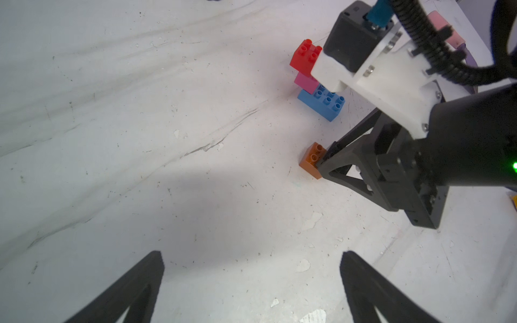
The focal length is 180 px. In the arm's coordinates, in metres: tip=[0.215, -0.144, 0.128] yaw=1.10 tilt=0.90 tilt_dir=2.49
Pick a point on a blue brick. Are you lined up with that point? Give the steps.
Blue brick: pixel (324, 101)
Where the gripper would land if lowered straight down: (232, 253)
Error right in the picture ~ 0.123 m
Error up in the picture ~ 0.185 m
Picture right, in the arm's axes = (cos(yaw), sin(yaw)) = (cos(1.10), sin(1.10)) = (0.454, 0.891)
Picture up, in the arm's axes = (-sin(yaw), cos(yaw)) = (-0.891, 0.454)
Move = error right * picture right + error up * picture up = 0.123 * (0.454, 0.891) + 0.185 * (-0.891, 0.454) = (-0.109, 0.194) m
Goal = tip + move = (0.215, -0.144) + (-0.109, 0.194) = (0.106, 0.050) m
Length of the move = sqrt((-0.109)**2 + 0.194**2) = 0.223 m
Lined up (within 0.02 m)? 0.223 >= 0.02, so no
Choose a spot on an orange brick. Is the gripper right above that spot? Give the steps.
Orange brick: pixel (316, 151)
Where the gripper would land if lowered straight down: (232, 253)
Error right in the picture ~ 0.101 m
Error up in the picture ~ 0.109 m
Picture right, in the arm's axes = (cos(yaw), sin(yaw)) = (cos(1.10), sin(1.10)) = (0.454, 0.891)
Picture up, in the arm's axes = (-sin(yaw), cos(yaw)) = (-0.891, 0.454)
Move = error right * picture right + error up * picture up = 0.101 * (0.454, 0.891) + 0.109 * (-0.891, 0.454) = (-0.051, 0.139) m
Goal = tip + move = (0.215, -0.144) + (-0.051, 0.139) = (0.164, -0.005) m
Length of the move = sqrt((-0.051)**2 + 0.139**2) = 0.148 m
Lined up (within 0.02 m)? 0.148 >= 0.02, so no
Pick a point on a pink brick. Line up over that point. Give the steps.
Pink brick: pixel (306, 82)
Where the gripper would land if lowered straight down: (232, 253)
Error right in the picture ~ 0.090 m
Error up in the picture ~ 0.201 m
Picture right, in the arm's axes = (cos(yaw), sin(yaw)) = (cos(1.10), sin(1.10)) = (0.454, 0.891)
Picture up, in the arm's axes = (-sin(yaw), cos(yaw)) = (-0.891, 0.454)
Move = error right * picture right + error up * picture up = 0.090 * (0.454, 0.891) + 0.201 * (-0.891, 0.454) = (-0.138, 0.171) m
Goal = tip + move = (0.215, -0.144) + (-0.138, 0.171) = (0.077, 0.027) m
Length of the move = sqrt((-0.138)**2 + 0.171**2) = 0.220 m
Lined up already (within 0.02 m)? 0.220 >= 0.02, so no
